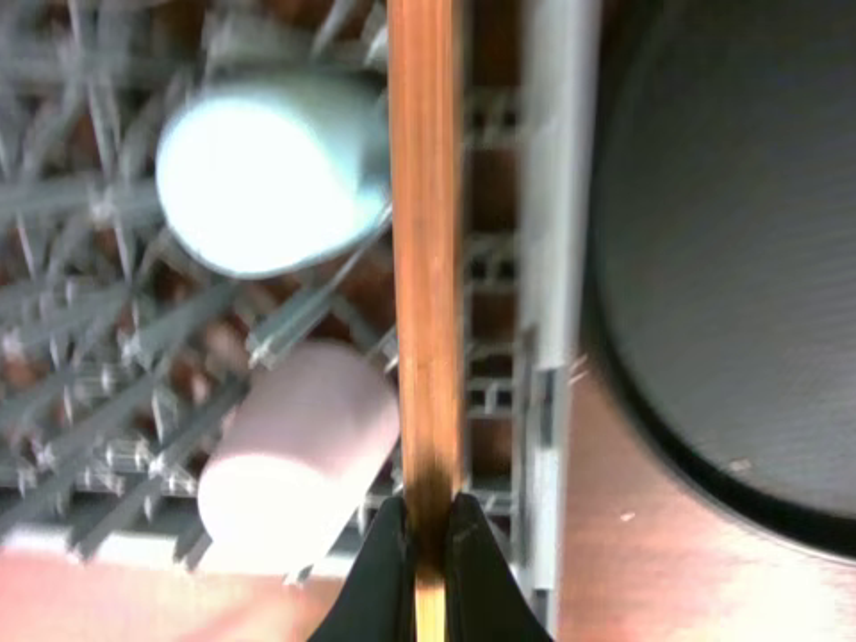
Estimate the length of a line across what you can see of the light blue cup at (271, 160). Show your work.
Actual span ≈ 6.2 cm
Edge pixels: (265, 73), (280, 274)
Apparent span = √((280 - 265)² + (274 - 73)²) = 202 px
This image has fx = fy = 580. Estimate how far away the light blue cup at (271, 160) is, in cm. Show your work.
Distance = focal length · actual span / apparent span = 580 · 6.2 / 202 = 17.8 cm
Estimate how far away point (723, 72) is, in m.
0.243
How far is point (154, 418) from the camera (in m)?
0.335
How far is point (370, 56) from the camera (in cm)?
25.0
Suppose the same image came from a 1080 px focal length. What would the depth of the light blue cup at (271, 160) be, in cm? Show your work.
Distance = focal length · actual span / apparent span = 1080 · 6.2 / 202 = 33.1 cm
